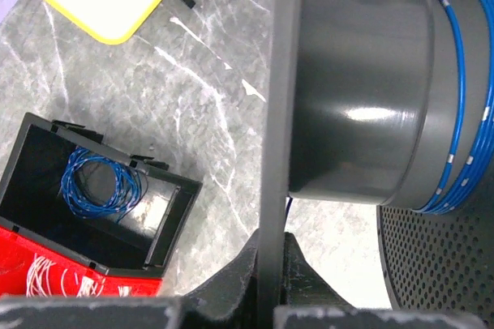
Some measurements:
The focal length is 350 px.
How broad is the black bin? In cm, please. Reply in plain English.
Close to 12.1 centimeters.

In this picture, how far from the camera is the black bin? In cm, please. Reply in plain English.
It's roughly 41.2 centimeters from the lens.

